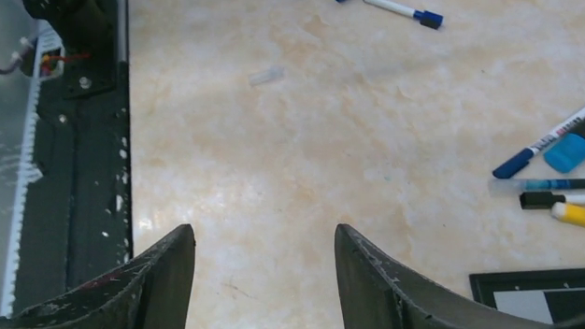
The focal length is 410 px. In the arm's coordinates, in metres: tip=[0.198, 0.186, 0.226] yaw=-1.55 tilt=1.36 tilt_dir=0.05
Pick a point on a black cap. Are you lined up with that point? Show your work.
Black cap: pixel (535, 199)
Spot straight below the gripper: (299, 325)
Error right in the image ~ 0.210 m
Error up in the image ~ 0.099 m
Image right, in the arm's axes = (cos(yaw), sin(yaw)) = (cos(-1.55), sin(-1.55)) = (0.021, -1.000)
Image up, in the arm's axes = (-sin(yaw), cos(yaw)) = (1.000, 0.021)
Move = error right * image right + error up * image up = 0.210 * (0.021, -1.000) + 0.099 * (1.000, 0.021) = (0.103, -0.208) m
Goal = tip + move = (0.198, 0.186) + (0.103, -0.208) = (0.301, -0.022) m
Distance to move = sqrt(0.103**2 + (-0.208)**2) = 0.232 m
Lined up (within 0.02 m)? 0.232 >= 0.02, so no
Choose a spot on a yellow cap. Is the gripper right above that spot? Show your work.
Yellow cap: pixel (571, 213)
Spot straight below the gripper: (299, 325)
Error right in the image ~ 0.234 m
Error up in the image ~ 0.083 m
Image right, in the arm's axes = (cos(yaw), sin(yaw)) = (cos(-1.55), sin(-1.55)) = (0.021, -1.000)
Image up, in the arm's axes = (-sin(yaw), cos(yaw)) = (1.000, 0.021)
Move = error right * image right + error up * image up = 0.234 * (0.021, -1.000) + 0.083 * (1.000, 0.021) = (0.088, -0.232) m
Goal = tip + move = (0.198, 0.186) + (0.088, -0.232) = (0.286, -0.046) m
Distance to move = sqrt(0.088**2 + (-0.232)**2) = 0.248 m
Lined up (within 0.02 m)? 0.248 >= 0.02, so no
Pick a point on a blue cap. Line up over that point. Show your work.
Blue cap: pixel (571, 151)
Spot straight below the gripper: (299, 325)
Error right in the image ~ 0.250 m
Error up in the image ~ 0.141 m
Image right, in the arm's axes = (cos(yaw), sin(yaw)) = (cos(-1.55), sin(-1.55)) = (0.021, -1.000)
Image up, in the arm's axes = (-sin(yaw), cos(yaw)) = (1.000, 0.021)
Move = error right * image right + error up * image up = 0.250 * (0.021, -1.000) + 0.141 * (1.000, 0.021) = (0.146, -0.247) m
Goal = tip + move = (0.198, 0.186) + (0.146, -0.247) = (0.344, -0.061) m
Distance to move = sqrt(0.146**2 + (-0.247)**2) = 0.287 m
Lined up already (within 0.02 m)? 0.287 >= 0.02, so no
